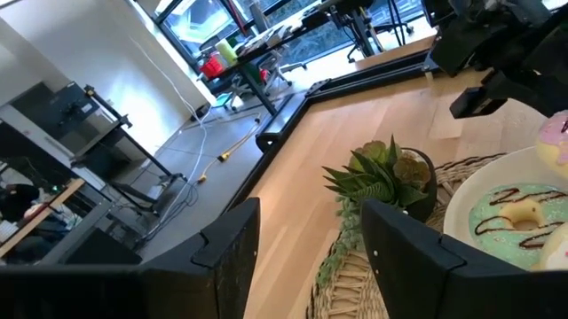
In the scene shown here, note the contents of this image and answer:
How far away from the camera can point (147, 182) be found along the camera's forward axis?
12.630 ft

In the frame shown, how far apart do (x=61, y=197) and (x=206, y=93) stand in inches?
131.67

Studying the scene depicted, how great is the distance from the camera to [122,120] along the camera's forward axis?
3022 mm

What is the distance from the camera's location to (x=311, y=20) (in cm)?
191.5

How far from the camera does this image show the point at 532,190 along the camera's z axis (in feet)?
0.834

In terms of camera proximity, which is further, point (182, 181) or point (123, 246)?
point (182, 181)

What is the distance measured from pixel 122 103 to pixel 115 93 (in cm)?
16.9

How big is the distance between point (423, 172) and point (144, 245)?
10.492 feet

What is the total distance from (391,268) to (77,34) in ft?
17.803

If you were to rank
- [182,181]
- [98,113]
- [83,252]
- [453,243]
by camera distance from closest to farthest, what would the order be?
[453,243]
[83,252]
[98,113]
[182,181]

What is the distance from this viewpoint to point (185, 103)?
5229 millimetres

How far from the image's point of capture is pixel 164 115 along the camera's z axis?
197.81 inches

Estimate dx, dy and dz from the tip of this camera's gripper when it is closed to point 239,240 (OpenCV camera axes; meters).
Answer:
(-0.022, 0.000, -0.038)

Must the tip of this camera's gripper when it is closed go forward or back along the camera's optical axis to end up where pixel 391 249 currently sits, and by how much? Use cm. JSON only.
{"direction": "back", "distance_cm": 2.7}

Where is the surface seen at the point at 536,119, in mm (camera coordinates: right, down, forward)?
(309, -54, 350)

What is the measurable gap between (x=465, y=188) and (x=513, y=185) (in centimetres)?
4.3

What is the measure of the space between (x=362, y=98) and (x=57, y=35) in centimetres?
501.9

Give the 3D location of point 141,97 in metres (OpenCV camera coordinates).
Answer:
(-2.426, -1.100, 4.777)

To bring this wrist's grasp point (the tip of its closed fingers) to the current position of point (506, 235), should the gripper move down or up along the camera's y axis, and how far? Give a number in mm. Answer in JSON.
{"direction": "down", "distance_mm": 42}

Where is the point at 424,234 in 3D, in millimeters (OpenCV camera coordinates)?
(36, 19, 74)

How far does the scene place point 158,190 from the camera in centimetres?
338.4

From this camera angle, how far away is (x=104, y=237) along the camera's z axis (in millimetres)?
2543

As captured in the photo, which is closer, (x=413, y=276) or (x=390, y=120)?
(x=413, y=276)

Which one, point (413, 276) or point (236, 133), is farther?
point (236, 133)

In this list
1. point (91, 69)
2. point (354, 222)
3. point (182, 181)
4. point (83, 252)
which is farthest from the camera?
point (91, 69)

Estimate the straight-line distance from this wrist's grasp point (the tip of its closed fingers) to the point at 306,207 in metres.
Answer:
0.375

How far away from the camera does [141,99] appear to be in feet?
15.682
